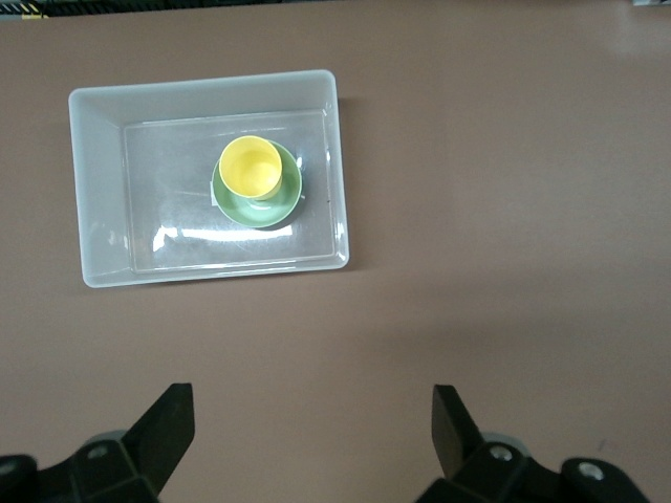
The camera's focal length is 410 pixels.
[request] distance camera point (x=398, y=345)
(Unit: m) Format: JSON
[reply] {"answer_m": 0.585}
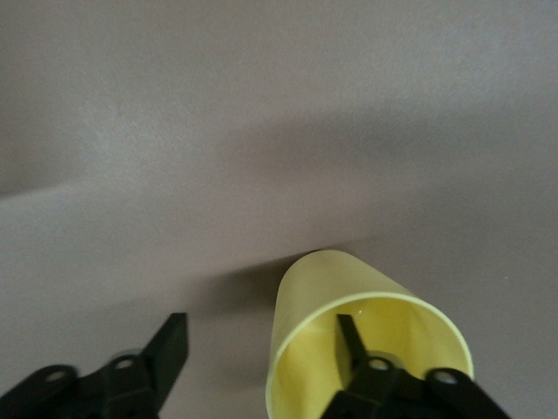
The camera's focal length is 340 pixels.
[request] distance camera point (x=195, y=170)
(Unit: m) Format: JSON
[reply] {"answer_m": 0.181}
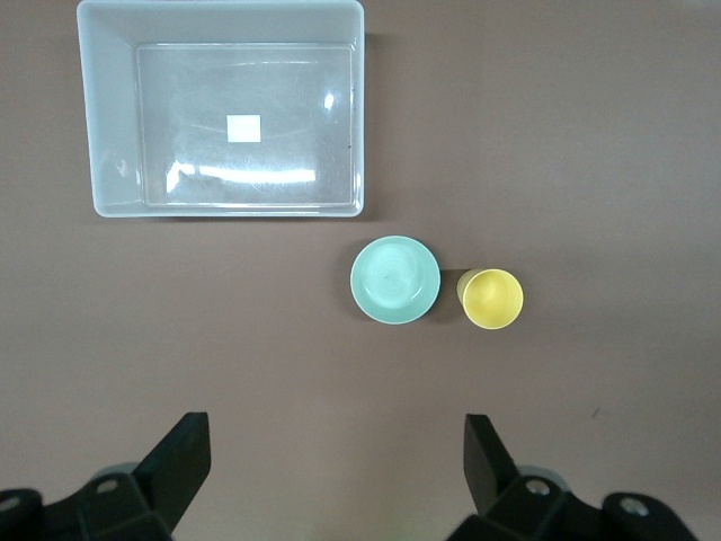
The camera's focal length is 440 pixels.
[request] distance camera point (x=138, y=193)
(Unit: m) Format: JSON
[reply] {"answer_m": 0.597}
